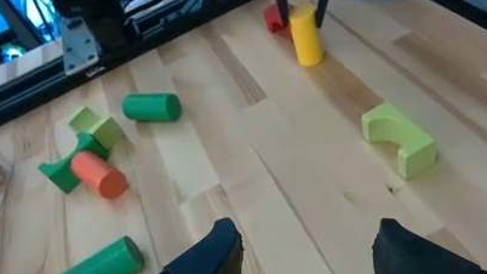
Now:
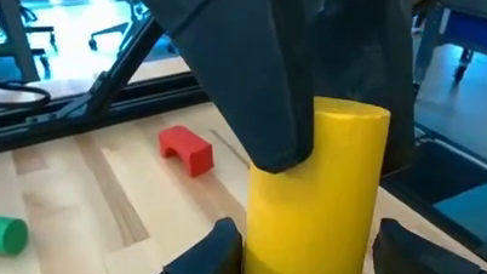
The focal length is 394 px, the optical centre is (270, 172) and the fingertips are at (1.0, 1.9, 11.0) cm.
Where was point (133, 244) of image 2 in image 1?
[256, 103]
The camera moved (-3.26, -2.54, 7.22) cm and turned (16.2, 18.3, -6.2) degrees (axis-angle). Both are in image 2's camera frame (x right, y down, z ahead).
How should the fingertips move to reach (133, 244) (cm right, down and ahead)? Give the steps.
In image 1: (256, 103)
Lens distortion: small
Without the rotation = (256, 103) rotated by (-16.2, -18.3, 6.2) degrees = (126, 207)
Shift in y = 207 - 244 = -37 px
Pixels from centre = 207 - 172 = 35 px
Depth = (focal length × move down - pixels from centre × move ahead) / shift = (394 × (-2.54) - 35 × 7.22) / (-37) = (-1000.76 - 252.7) / (-37) = -1253.46 / (-37) = 33.9 cm
Right of the camera = (x - centre x) × depth / focal length = (133 - 270) × 33.9 / 394 = -11.8 cm
Down from the camera = (y - centre y) × depth / focal length = (244 - 172) × 33.9 / 394 = 6.2 cm
From the fingertips = (right, down, depth) - fingertips = (-11.8, 6.2, 33.9) - (1.0, 1.9, 11.0) = (-12.8, 4.3, 22.9) cm
Between the fingers? no
